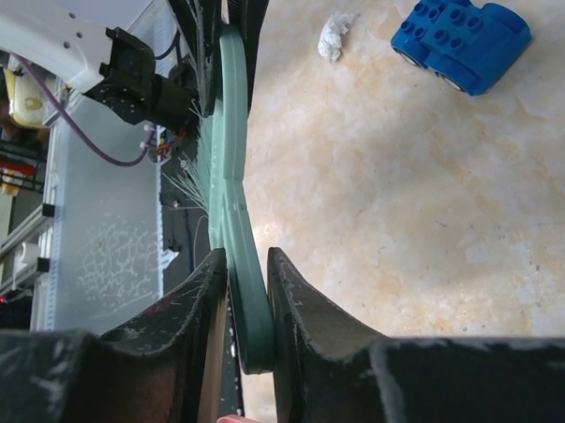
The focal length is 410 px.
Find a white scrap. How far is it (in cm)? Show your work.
Pixel: (331, 44)
Edges: (326, 57), (341, 14)
Size in pixels = √((341 - 326)² + (57 - 14)²) = 46 px
True size ≈ 4.6 cm
Distance from the camera = focal length · true size / size in pixels = 410 · 4.6 / 46 = 41.0 cm
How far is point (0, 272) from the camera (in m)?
0.97
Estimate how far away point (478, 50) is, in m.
0.27
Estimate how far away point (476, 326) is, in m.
0.27
